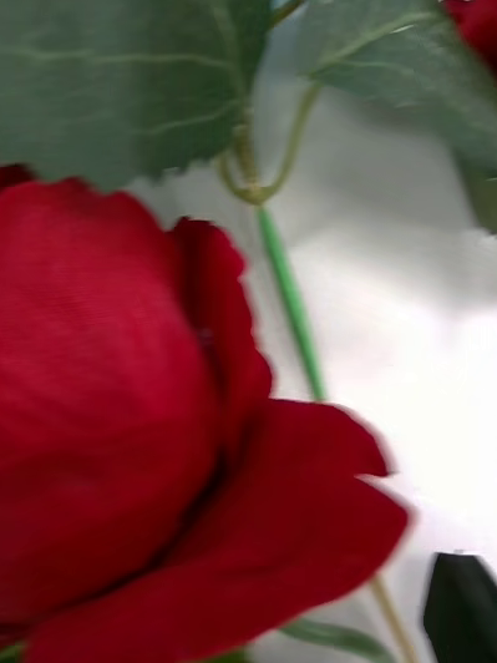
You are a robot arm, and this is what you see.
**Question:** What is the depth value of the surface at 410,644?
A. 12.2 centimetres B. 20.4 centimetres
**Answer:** A

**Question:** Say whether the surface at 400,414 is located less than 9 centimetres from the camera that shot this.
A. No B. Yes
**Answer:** A

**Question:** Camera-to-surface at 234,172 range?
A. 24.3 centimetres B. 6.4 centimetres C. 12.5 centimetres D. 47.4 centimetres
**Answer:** C

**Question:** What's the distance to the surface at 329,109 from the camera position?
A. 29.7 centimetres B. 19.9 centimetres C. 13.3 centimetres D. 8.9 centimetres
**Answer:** C

